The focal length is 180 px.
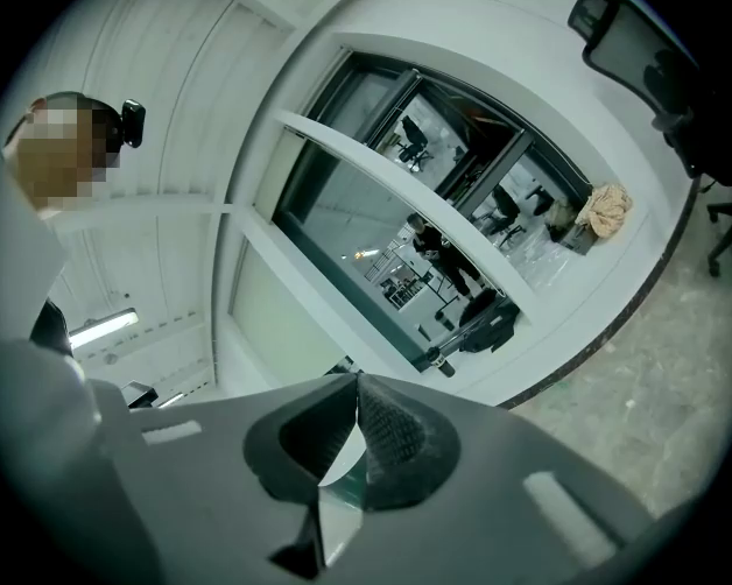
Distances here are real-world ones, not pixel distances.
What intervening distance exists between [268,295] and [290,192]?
3.345ft

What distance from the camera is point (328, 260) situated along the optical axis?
1476 mm

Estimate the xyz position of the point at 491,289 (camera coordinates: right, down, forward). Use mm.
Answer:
(873, -18, 1074)

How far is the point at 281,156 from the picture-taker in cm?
104.4

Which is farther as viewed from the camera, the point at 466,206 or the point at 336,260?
the point at 336,260

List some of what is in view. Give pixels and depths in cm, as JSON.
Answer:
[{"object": "blind", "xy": [288, 329], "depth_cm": 157.7}]

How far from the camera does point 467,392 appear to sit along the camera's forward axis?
785 mm

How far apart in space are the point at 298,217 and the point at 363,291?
989mm

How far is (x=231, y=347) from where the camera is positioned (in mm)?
2123

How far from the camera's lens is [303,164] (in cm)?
130.8

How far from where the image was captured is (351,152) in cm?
71.5

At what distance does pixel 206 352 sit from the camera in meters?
2.528

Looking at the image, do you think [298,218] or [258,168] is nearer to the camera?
[258,168]

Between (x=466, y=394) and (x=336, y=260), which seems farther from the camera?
(x=336, y=260)

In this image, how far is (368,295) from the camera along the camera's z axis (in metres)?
1.415

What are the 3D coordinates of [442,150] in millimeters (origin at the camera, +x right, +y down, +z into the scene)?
(1594, -2932, 2869)

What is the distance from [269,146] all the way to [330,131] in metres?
0.684

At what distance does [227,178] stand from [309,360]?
1.744m
